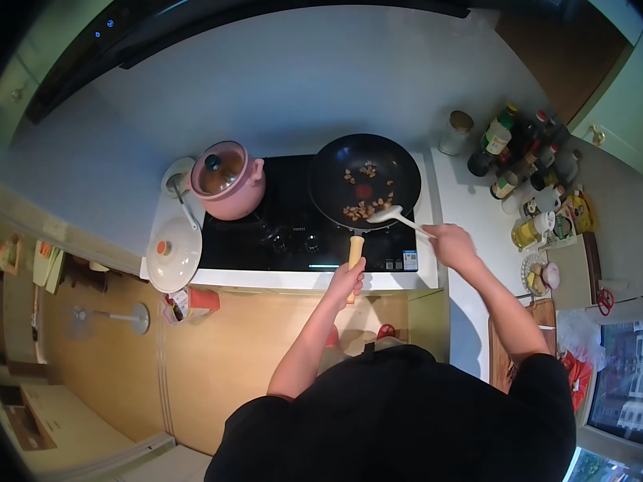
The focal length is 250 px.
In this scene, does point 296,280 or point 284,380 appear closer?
point 284,380

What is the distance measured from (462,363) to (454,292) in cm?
21.5

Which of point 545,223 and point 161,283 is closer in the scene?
point 545,223

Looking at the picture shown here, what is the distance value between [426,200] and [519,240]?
365 millimetres

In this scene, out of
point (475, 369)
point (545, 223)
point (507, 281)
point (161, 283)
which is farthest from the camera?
point (161, 283)

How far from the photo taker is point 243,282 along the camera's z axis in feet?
2.67

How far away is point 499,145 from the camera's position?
21.82 inches

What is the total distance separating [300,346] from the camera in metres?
0.47

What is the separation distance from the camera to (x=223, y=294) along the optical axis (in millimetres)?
1563

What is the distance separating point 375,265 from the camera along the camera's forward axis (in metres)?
0.76

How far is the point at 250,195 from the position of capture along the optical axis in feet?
2.33

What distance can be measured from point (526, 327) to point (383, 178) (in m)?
0.59

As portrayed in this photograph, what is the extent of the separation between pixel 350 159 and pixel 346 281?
1.440ft

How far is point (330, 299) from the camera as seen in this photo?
0.52 m

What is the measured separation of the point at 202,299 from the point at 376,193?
4.077ft

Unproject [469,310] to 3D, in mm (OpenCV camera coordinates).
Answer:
(428, 200, 609)

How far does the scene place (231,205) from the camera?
695 mm

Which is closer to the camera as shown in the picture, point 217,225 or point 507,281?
point 507,281

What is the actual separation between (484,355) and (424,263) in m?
0.35

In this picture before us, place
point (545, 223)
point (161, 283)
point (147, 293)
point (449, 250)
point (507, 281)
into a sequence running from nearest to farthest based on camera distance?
point (449, 250) < point (545, 223) < point (507, 281) < point (161, 283) < point (147, 293)

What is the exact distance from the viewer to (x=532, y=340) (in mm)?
289

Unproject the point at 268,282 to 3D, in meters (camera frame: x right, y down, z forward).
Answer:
(-0.177, 0.135, 0.805)

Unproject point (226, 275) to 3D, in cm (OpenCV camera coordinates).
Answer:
(-33.2, 11.7, 81.3)
